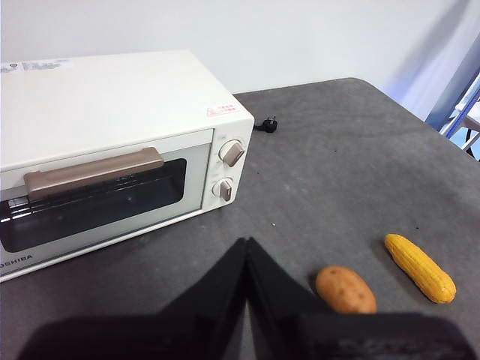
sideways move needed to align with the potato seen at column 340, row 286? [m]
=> 0.131 metres to the right
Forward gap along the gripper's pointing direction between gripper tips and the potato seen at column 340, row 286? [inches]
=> 11.3 inches
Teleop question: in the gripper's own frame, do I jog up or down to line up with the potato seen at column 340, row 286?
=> down
